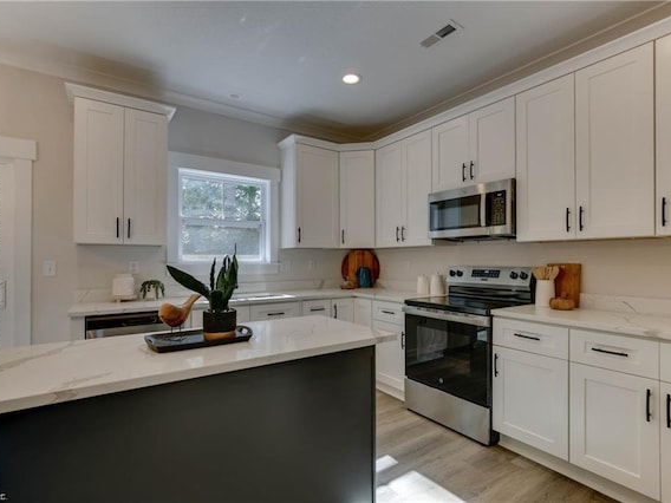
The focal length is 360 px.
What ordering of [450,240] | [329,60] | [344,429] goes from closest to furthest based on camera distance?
[344,429]
[329,60]
[450,240]

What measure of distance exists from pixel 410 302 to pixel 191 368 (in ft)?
7.12

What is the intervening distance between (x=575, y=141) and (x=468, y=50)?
1021mm

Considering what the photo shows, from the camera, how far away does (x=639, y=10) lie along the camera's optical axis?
7.30ft

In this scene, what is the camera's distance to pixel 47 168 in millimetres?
2910

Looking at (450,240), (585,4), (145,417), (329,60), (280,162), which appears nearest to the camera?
(145,417)

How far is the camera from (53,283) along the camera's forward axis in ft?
9.58

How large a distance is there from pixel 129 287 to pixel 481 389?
2780 millimetres

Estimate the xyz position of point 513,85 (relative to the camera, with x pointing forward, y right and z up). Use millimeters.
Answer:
(2638, 1303, 1216)

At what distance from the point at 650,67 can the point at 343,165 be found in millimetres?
2649

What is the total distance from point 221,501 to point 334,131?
12.7 feet

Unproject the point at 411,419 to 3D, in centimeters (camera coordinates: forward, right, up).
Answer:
(289, 61, -134)

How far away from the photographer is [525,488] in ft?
6.63

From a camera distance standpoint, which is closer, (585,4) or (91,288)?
(585,4)

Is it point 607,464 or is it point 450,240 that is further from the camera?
point 450,240

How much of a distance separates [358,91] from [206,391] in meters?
2.90

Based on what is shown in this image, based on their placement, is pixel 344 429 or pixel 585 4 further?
pixel 585 4

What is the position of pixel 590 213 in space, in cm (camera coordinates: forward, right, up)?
(225, 159, 24)

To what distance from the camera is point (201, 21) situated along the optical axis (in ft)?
7.72

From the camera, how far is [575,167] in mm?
2308

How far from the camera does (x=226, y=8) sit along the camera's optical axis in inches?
87.7

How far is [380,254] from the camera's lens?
434 cm

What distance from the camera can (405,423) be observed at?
284 cm
